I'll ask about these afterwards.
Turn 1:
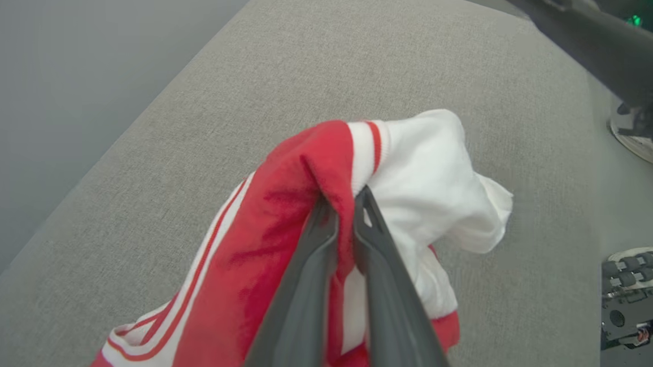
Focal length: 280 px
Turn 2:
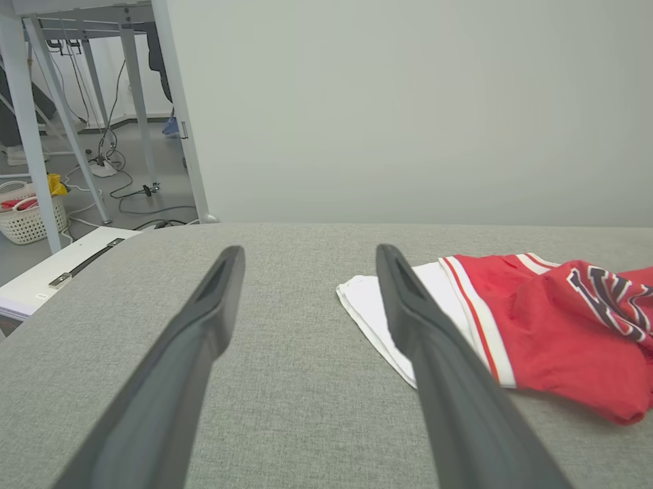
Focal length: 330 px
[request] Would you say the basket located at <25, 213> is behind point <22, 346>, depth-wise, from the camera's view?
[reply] yes
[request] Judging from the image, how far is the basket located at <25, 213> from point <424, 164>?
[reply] 1315 millimetres
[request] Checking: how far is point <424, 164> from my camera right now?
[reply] 635 millimetres
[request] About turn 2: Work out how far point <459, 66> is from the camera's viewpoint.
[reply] 542 millimetres
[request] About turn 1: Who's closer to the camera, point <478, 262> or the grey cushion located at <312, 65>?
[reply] point <478, 262>
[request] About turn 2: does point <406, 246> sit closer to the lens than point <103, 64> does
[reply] yes
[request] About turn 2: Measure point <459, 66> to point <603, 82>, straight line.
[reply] 225 millimetres
